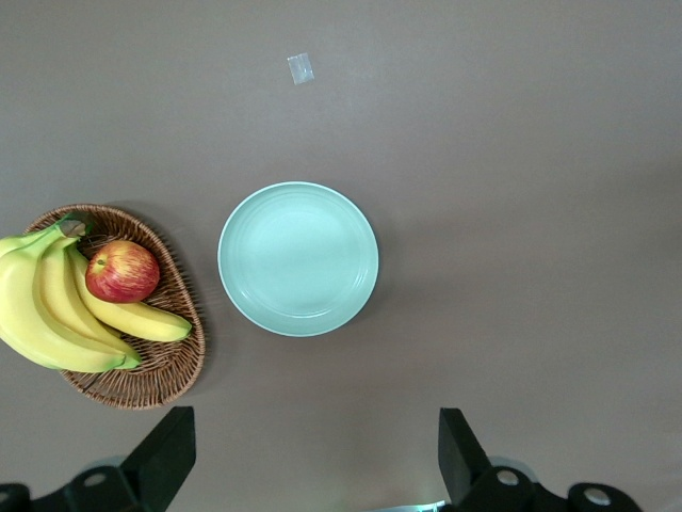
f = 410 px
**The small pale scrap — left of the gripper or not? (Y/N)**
Y

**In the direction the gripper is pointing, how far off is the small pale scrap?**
Estimated 13.1 inches.

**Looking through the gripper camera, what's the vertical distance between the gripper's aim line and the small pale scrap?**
Go 10.0 inches up.

